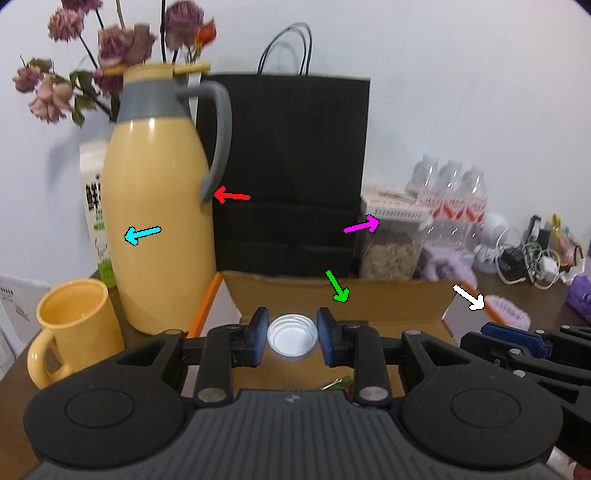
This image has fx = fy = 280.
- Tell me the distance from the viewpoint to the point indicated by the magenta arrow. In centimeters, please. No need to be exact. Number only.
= 40
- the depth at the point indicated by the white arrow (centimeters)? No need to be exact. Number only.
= 28
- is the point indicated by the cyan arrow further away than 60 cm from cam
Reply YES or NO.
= NO
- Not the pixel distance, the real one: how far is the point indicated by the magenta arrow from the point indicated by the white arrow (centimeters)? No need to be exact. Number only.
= 20
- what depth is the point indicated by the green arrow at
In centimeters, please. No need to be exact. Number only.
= 34
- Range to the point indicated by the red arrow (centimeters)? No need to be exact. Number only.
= 41
